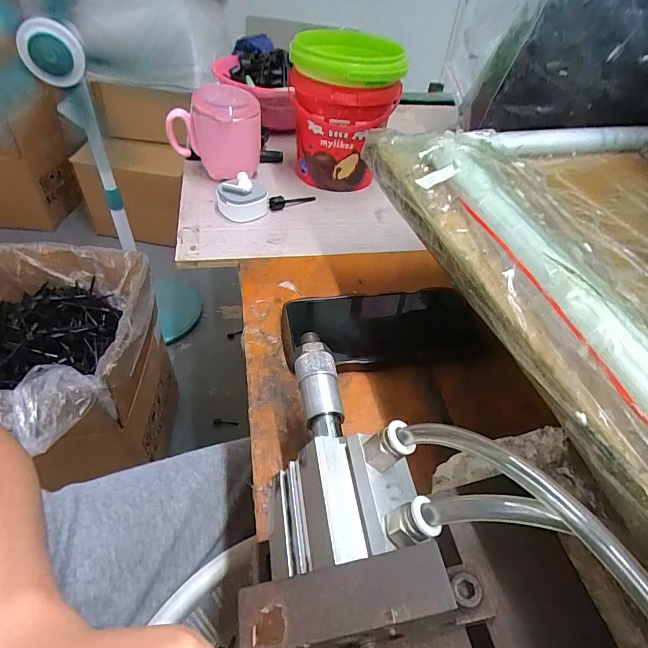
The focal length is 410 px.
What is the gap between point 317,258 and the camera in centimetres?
42.5

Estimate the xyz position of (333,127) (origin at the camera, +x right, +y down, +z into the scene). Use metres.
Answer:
(0.011, -0.227, 0.467)

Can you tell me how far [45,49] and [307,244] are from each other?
70.1 centimetres

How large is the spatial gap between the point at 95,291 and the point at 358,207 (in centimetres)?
63.9

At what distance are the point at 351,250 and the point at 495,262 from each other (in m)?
0.25

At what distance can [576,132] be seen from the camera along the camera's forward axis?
31.6cm

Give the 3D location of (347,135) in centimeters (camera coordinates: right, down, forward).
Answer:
(2.8, -22.0, 47.3)

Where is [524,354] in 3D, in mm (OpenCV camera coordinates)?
(84, 13, 169)

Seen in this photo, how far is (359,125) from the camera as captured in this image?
464 millimetres

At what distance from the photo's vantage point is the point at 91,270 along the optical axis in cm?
84.3

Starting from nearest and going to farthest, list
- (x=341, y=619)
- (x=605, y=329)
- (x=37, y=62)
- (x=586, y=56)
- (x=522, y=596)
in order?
(x=341, y=619)
(x=605, y=329)
(x=522, y=596)
(x=586, y=56)
(x=37, y=62)

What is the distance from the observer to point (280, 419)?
289 mm

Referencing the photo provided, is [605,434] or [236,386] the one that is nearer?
[605,434]

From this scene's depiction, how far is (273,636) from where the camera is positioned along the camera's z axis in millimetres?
129

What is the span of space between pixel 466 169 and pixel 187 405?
1019mm

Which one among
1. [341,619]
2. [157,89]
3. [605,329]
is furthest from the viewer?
[157,89]

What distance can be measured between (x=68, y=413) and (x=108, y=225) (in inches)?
49.28

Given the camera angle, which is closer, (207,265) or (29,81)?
(207,265)

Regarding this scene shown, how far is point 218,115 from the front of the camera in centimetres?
45.8

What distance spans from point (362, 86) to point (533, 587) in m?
0.46

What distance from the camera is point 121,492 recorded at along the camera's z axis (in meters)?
0.38

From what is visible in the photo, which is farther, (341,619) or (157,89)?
(157,89)

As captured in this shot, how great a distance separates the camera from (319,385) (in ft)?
0.73
